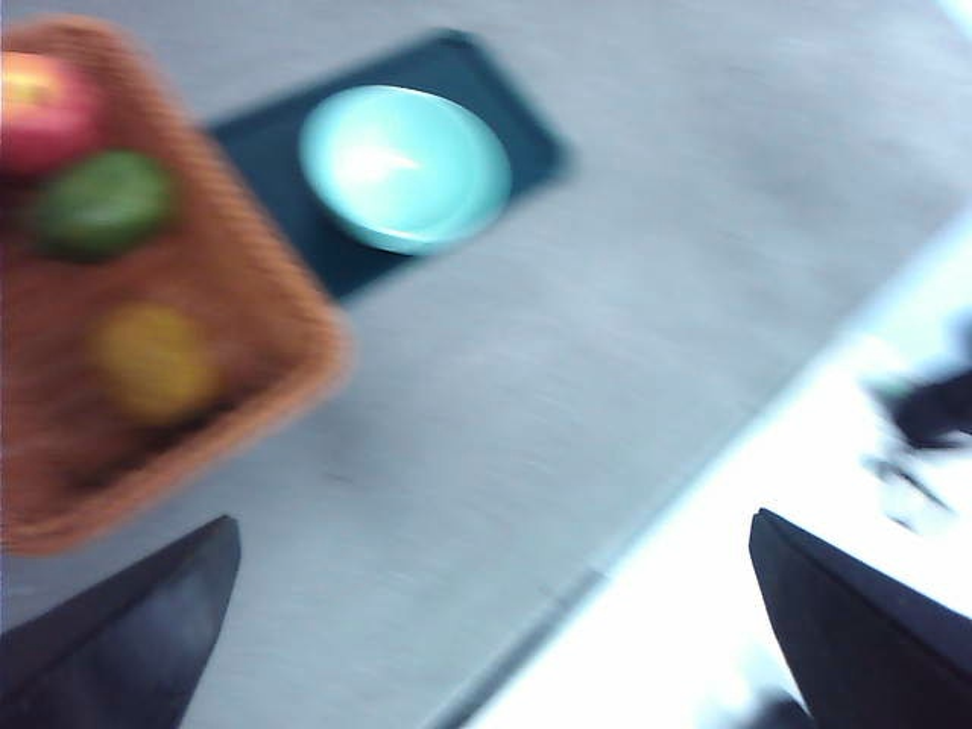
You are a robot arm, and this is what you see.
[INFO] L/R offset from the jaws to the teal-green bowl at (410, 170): Left by 7 centimetres
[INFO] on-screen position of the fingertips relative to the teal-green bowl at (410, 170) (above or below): Below
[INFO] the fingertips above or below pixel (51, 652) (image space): Above
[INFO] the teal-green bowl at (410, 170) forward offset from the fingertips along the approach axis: 43 centimetres
